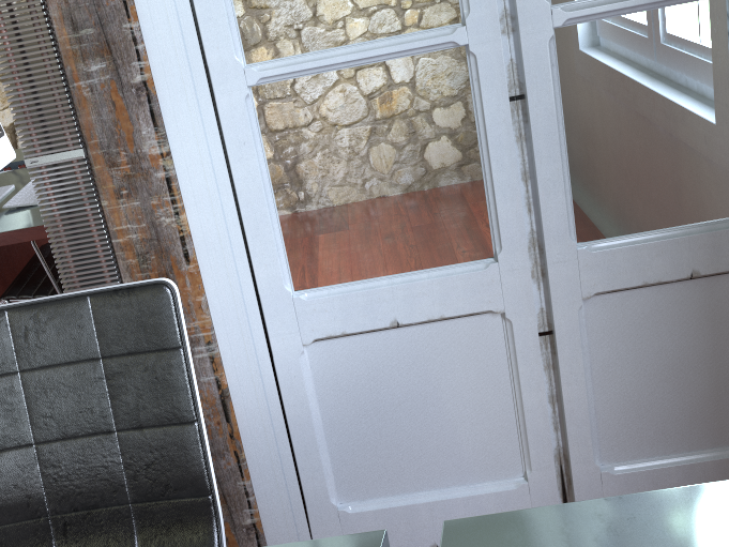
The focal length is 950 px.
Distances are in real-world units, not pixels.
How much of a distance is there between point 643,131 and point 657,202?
0.14 metres

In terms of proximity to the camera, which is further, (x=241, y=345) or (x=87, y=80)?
(x=241, y=345)

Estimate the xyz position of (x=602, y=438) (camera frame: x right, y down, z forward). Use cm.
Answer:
(48, 34, 200)

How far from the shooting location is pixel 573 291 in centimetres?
186

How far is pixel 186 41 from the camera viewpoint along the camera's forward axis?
1.66 meters

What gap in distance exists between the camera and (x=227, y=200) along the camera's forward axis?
1.77 meters

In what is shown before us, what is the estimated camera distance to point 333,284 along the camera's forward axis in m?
1.85

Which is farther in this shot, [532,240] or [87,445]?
[532,240]

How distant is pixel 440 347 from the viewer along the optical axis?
1.91 metres

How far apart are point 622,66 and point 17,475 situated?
1262 mm

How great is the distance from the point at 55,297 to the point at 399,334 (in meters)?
0.70

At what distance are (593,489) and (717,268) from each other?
0.53m

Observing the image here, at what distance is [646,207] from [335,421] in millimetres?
741

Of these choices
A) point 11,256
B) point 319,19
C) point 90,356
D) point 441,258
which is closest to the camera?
point 90,356

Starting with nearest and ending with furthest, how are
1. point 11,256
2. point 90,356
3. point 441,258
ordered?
point 90,356
point 441,258
point 11,256

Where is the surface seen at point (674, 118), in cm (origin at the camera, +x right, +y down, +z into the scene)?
(56, -28, 176)

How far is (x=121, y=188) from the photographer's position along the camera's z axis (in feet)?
5.72

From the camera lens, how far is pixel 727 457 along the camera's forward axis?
2.01m

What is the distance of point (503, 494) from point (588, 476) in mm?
176

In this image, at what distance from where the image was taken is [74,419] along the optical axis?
5.01 feet

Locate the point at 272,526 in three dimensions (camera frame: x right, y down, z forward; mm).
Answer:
(-198, 539, 2034)

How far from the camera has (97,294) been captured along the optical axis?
59.1 inches

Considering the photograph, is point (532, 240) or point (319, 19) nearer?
point (319, 19)
